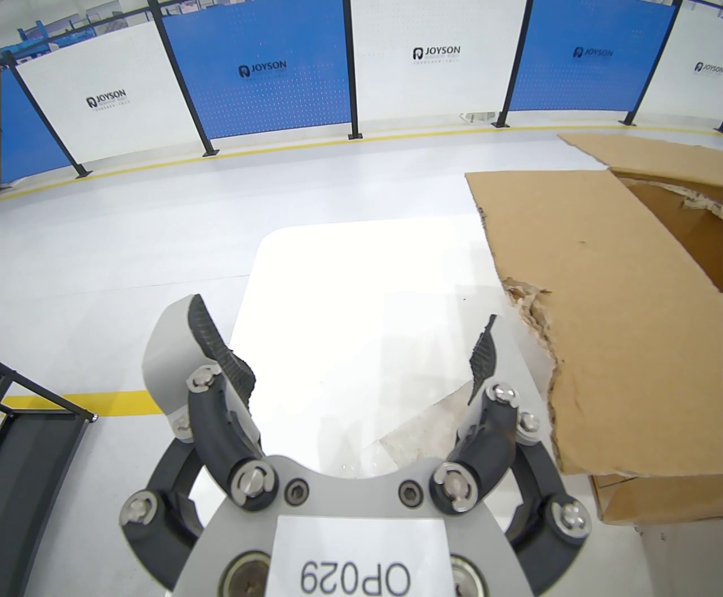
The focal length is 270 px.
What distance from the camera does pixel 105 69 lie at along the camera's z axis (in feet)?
6.58

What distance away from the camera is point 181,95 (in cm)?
222.7

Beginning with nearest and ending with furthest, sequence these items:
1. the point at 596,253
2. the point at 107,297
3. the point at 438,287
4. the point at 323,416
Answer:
the point at 596,253
the point at 323,416
the point at 438,287
the point at 107,297

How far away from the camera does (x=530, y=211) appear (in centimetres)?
19.6

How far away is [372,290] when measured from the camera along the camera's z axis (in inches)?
14.36

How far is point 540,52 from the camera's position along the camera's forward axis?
2.11m

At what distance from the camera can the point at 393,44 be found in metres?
2.07

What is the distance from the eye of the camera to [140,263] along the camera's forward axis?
1582mm

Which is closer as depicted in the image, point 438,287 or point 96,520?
point 438,287

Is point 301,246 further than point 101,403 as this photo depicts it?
No

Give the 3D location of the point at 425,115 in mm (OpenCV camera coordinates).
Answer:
(697, -1789, 2482)

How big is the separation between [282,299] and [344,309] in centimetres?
8.6

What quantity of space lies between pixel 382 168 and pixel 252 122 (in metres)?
1.35

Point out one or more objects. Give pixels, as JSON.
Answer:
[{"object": "translucent sheet", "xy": [418, 436]}, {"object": "box", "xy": [594, 315]}]

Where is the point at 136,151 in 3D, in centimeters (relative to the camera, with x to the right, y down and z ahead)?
(-212.4, -151.6, 253.4)

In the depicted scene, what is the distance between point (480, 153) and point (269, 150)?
6.234 ft

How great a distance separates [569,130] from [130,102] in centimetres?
406.9

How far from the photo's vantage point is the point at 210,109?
2.33 meters
